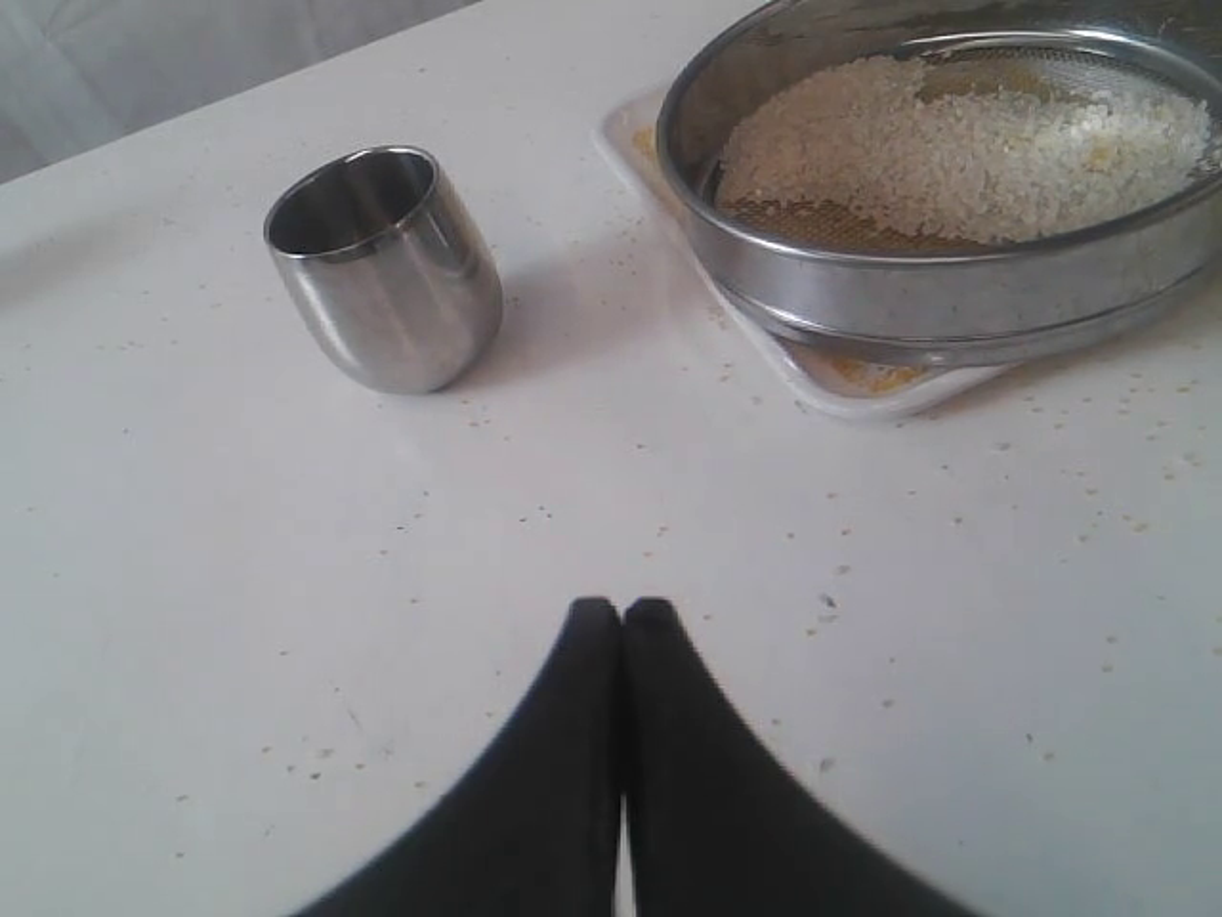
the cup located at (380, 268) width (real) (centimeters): 7.1
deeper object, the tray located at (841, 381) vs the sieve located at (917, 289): tray
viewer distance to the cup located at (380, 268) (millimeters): 320
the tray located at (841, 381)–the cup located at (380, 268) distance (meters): 0.161
